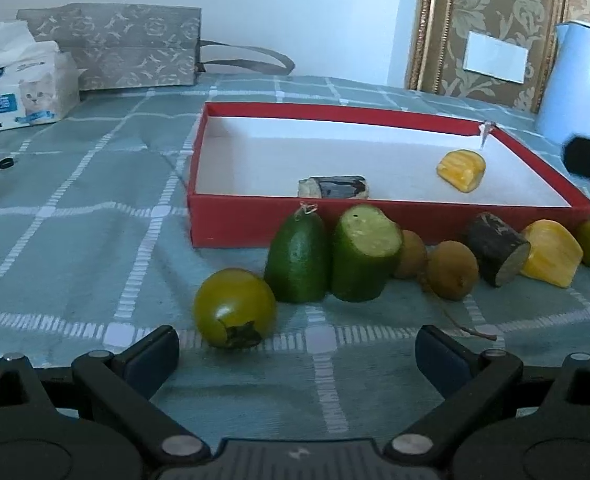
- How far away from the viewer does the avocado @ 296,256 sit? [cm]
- It's roughly 18.2 centimeters from the lens.
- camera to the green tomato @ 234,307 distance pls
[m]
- The camera is 0.150 meters from the green tomato @ 234,307.
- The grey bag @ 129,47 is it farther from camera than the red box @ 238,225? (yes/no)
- yes
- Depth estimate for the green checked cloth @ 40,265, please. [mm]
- It's 191 millimeters away.
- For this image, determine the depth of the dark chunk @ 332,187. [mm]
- It's about 222 millimeters away.
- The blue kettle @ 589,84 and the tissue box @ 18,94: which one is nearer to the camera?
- The tissue box is closest.
